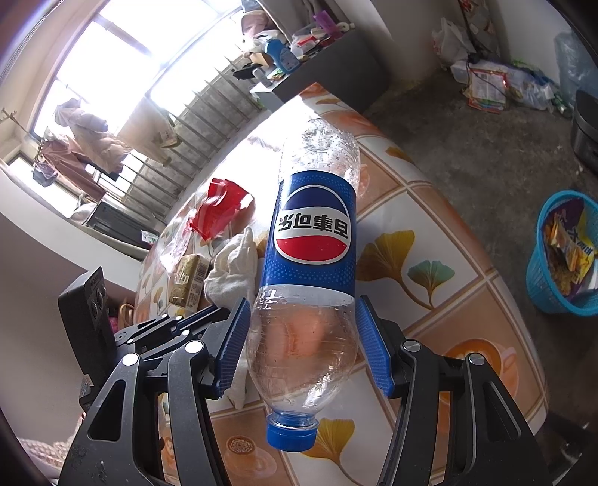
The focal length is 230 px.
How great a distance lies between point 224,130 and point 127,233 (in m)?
1.368

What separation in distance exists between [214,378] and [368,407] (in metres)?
0.110

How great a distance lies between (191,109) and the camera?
1725 millimetres

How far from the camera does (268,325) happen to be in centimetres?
11.2

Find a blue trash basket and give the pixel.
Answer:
(564, 254)

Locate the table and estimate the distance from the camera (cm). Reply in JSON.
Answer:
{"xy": [430, 239], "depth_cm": 14.8}

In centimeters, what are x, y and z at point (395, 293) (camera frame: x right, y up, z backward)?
(6.1, -3.3, -14.6)

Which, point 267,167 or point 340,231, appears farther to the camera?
point 267,167

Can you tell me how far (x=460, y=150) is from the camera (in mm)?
633

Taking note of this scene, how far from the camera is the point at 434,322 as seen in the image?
12.2 cm

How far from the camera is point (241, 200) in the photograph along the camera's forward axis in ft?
1.078

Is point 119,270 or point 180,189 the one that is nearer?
point 119,270

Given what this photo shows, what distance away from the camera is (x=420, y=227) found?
0.513 ft

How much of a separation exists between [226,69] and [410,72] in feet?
5.500

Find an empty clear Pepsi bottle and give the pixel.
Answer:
[312,239]

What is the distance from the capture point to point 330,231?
0.427 feet

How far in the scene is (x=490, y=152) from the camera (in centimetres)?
55.4

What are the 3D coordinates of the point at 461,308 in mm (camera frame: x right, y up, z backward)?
(98, -40, -116)

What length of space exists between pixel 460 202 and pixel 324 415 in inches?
27.19

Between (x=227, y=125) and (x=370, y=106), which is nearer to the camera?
(x=370, y=106)
